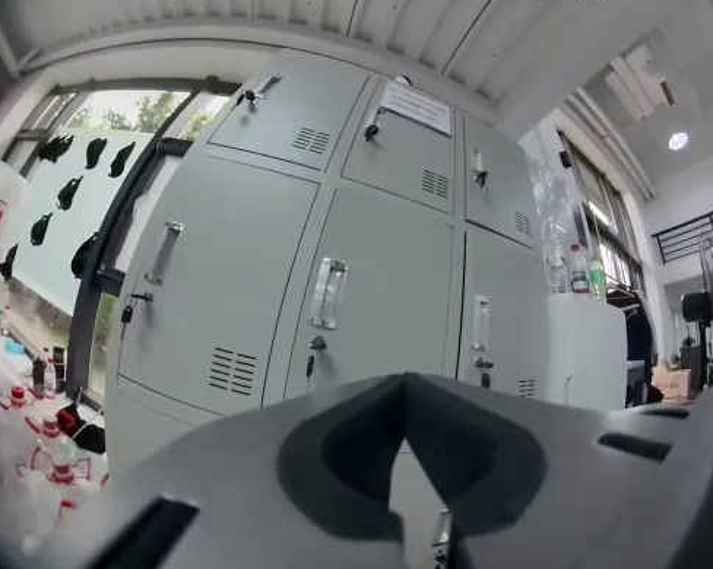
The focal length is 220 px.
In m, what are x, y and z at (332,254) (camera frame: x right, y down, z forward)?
(-0.042, -0.051, 0.379)

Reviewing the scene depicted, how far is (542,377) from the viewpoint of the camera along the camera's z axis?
1.317 feet

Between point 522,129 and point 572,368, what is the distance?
66.18 inches

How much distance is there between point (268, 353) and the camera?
13.00 inches

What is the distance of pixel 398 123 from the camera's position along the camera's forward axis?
1.558 ft

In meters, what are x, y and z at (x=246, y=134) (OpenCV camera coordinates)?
(-0.242, -0.304, 0.393)

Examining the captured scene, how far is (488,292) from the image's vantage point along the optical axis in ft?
1.375

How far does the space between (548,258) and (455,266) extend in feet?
1.269

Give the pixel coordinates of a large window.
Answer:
(92, 172)

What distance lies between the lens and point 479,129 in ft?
1.785

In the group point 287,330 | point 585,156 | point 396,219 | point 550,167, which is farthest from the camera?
point 585,156

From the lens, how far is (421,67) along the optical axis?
108.8 centimetres

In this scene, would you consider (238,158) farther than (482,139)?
No

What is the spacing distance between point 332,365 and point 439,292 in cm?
23.2

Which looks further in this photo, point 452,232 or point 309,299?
point 452,232

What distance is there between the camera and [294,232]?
37.4cm

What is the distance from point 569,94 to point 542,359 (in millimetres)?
1649

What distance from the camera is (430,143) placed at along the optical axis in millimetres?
480
